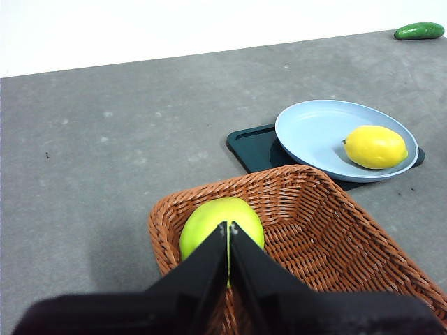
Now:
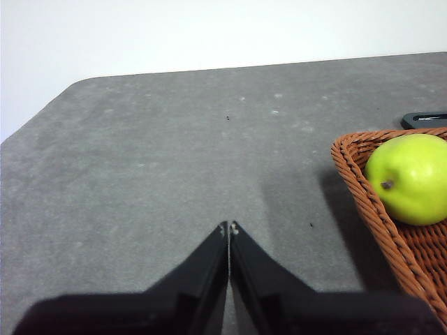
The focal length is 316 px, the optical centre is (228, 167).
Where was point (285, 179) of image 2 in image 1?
[115, 238]
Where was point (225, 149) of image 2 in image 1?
[44, 205]
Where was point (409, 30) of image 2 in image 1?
[234, 26]
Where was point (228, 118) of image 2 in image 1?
[47, 155]
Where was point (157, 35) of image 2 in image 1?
out of view
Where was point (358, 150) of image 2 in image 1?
[177, 212]
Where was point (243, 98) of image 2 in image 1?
[66, 122]
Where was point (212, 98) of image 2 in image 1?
[26, 123]
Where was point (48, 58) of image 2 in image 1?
out of view
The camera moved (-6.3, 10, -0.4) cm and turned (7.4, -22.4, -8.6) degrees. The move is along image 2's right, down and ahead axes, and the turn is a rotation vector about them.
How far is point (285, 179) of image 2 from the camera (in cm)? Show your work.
Same point in image 1: (115, 238)
Lens distortion: small
With the camera's turn undone = (115, 238) rotated by (-7.4, 22.4, 8.6) degrees = (229, 268)
Parallax in y = 268 - 179 = 89 px
Pixels from centre = 268 - 167 = 101 px
Depth = (focal length × move down - pixels from centre × move ahead) / parallax = (316 × 10 - 101 × (-0.4)) / 89 = (3160 - (-40.4)) / 89 = 3200.4 / 89 = 36.0 cm
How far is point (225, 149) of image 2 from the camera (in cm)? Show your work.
Same point in image 1: (44, 205)
Lens distortion: small
With the camera's turn undone = (44, 205) rotated by (-7.4, 22.4, 8.6) degrees = (177, 223)
Parallax in y = 223 - 149 = 74 px
Pixels from centre = 223 - 167 = 56 px
Depth = (focal length × move down - pixels from centre × move ahead) / parallax = (316 × 10 - 56 × (-0.4)) / 74 = (3160 - (-22.4)) / 74 = 3182.4 / 74 = 43.0 cm
